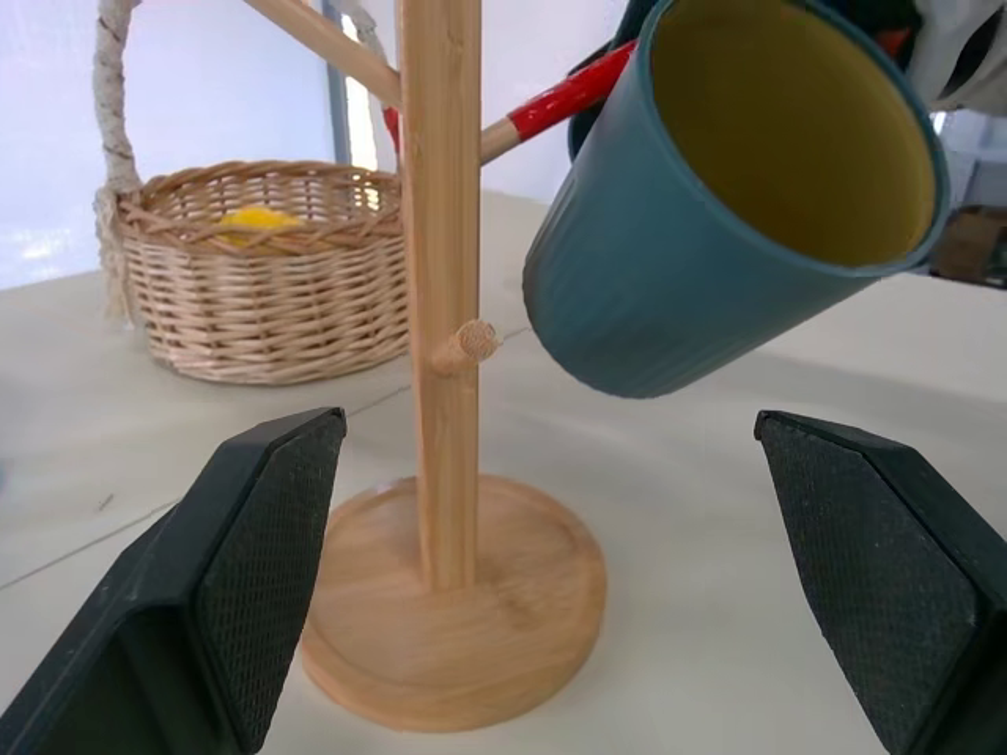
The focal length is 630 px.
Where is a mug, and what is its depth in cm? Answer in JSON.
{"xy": [708, 239], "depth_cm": 12.7}
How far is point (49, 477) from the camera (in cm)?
31.1
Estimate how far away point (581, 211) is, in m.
0.155
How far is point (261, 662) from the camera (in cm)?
6.9
